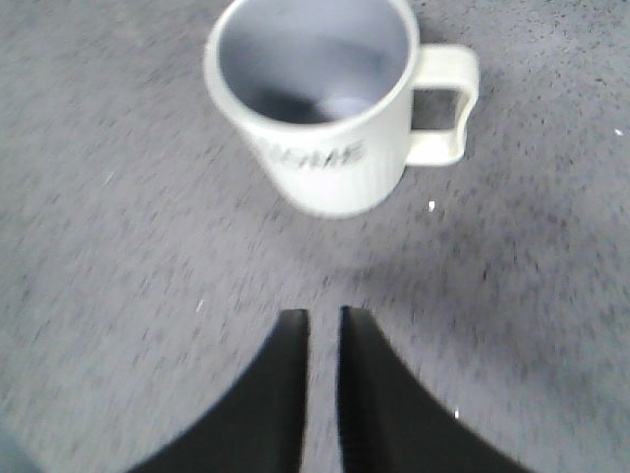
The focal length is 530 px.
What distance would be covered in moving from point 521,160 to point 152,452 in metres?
0.240

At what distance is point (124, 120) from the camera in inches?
12.96

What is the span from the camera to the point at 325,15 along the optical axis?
0.243 metres

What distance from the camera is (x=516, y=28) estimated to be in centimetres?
31.2

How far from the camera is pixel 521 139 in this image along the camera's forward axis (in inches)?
11.38

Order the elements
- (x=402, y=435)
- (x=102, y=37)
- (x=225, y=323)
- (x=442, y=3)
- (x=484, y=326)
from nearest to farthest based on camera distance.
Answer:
(x=402, y=435), (x=484, y=326), (x=225, y=323), (x=442, y=3), (x=102, y=37)

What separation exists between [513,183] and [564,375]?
98 millimetres

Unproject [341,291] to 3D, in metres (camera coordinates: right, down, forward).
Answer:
(0.014, 0.029, 0.278)

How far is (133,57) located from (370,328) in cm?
30.0

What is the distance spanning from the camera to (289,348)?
9.4 centimetres

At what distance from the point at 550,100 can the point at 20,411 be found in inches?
12.90

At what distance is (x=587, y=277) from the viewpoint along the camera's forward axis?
26.2 centimetres

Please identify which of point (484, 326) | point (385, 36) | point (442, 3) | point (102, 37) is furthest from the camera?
point (102, 37)

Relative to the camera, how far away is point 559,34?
0.307 metres

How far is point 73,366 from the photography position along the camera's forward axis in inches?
11.32

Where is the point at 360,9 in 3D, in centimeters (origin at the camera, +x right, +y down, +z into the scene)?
(2.0, -9.9, 23.0)

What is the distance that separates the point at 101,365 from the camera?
28.6 cm

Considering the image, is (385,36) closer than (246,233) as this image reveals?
Yes

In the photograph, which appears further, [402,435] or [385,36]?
[385,36]

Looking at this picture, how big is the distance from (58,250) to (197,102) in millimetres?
118

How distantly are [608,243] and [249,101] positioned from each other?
0.189 m

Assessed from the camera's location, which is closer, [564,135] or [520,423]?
[520,423]

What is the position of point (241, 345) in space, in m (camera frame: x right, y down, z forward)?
(-0.038, 0.056, 0.278)
